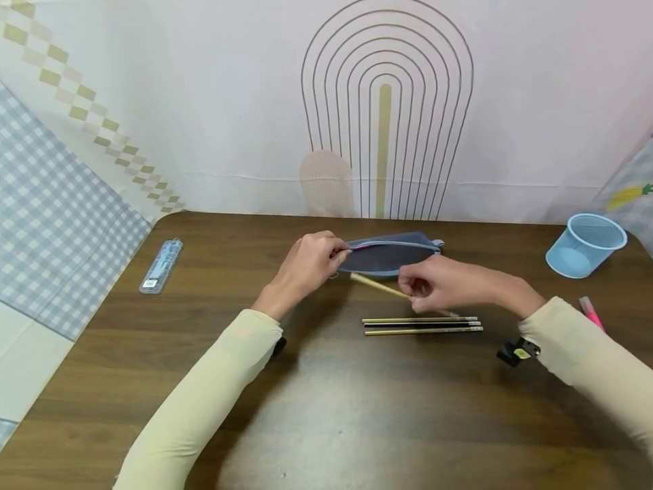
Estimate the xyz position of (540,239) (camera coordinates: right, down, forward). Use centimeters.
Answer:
(44.8, -1.3, 63.1)

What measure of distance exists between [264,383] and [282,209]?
15.00 inches

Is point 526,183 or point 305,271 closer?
point 305,271

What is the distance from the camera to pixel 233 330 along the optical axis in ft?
1.342

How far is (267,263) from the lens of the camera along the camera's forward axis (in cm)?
64.4

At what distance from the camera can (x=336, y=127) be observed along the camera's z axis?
1.719 feet

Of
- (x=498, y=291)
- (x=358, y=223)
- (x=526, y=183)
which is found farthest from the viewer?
(x=358, y=223)

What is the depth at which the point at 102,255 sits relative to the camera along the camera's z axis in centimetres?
60.5

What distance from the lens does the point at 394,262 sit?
598mm

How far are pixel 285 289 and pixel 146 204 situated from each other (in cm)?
42.7

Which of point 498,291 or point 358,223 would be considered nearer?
point 498,291

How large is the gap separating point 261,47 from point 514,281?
454 mm

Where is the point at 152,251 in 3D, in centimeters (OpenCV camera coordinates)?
(-33.4, 1.3, 67.5)

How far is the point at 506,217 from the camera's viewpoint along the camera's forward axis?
2.081 feet

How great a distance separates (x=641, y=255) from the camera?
0.570 metres

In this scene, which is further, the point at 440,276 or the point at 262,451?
the point at 262,451

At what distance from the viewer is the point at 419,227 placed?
0.667m

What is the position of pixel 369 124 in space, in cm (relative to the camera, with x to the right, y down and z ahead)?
(6.9, -21.2, 51.2)

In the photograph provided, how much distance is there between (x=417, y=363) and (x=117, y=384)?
0.437m

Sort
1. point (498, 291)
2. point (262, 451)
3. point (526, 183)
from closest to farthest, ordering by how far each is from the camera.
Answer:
point (498, 291) → point (262, 451) → point (526, 183)

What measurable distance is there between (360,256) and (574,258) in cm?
38.5

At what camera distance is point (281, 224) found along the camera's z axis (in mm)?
716

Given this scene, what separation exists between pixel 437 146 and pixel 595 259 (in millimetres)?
361
